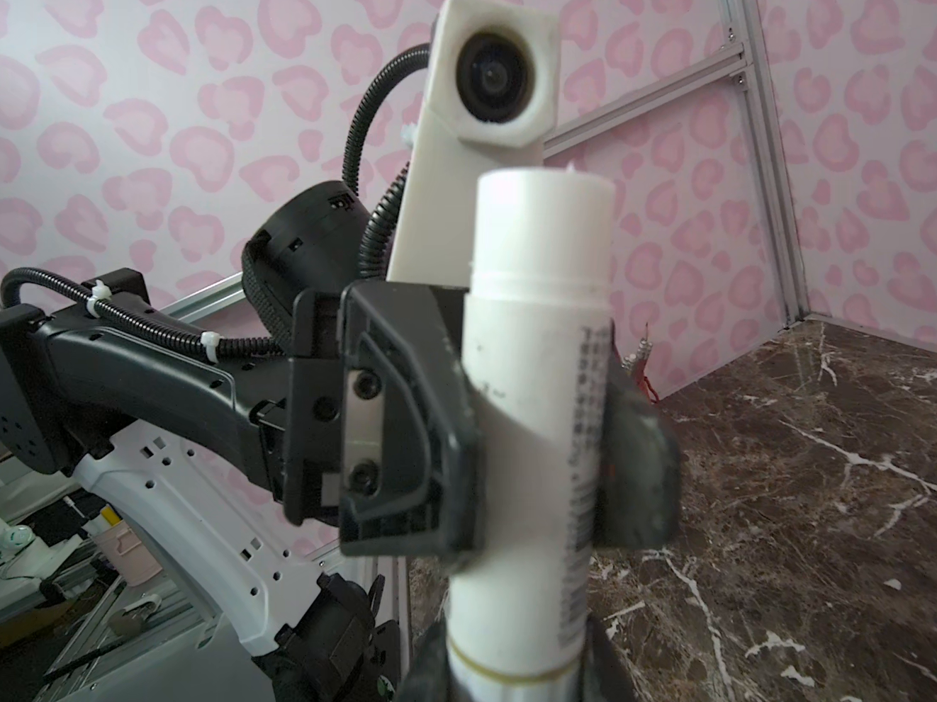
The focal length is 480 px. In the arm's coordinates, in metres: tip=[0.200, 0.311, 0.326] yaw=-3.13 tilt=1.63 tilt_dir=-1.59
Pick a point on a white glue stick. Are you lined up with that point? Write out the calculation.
White glue stick: pixel (539, 312)
Spot straight below the gripper: (503, 607)
Offset right in the image ≈ 0.027 m
Offset up in the image ≈ 0.000 m
Image right, in the arm's axes = (cos(yaw), sin(yaw)) = (cos(-3.13), sin(-3.13)) = (-1.000, -0.012)
Image up, in the arm's axes = (-sin(yaw), cos(yaw)) = (0.012, -1.000)
Move = offset right × image right + offset up × image up = 0.027 × (-1.000, -0.012) + 0.000 × (0.012, -1.000) = (-0.027, 0.000) m
New position = tip + move = (0.200, 0.311) + (-0.027, 0.000) = (0.173, 0.311) m
Length of the move = √((-0.027)² + 0.000²) = 0.027 m
Lined up (within 0.02 m)? 0.027 ≥ 0.02, so no
